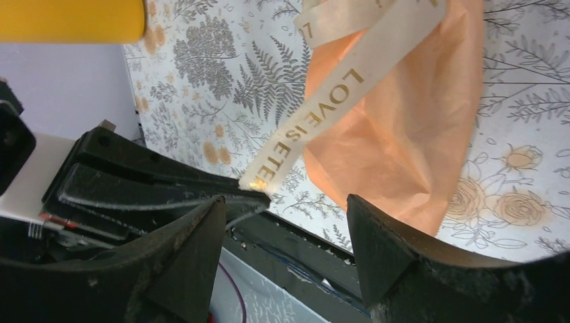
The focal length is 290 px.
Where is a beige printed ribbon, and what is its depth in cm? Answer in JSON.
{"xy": [412, 17], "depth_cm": 15.2}
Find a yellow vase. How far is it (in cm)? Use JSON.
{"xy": [56, 21], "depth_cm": 38.7}
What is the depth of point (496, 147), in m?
0.206
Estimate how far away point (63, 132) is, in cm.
61.9
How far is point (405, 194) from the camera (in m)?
0.192
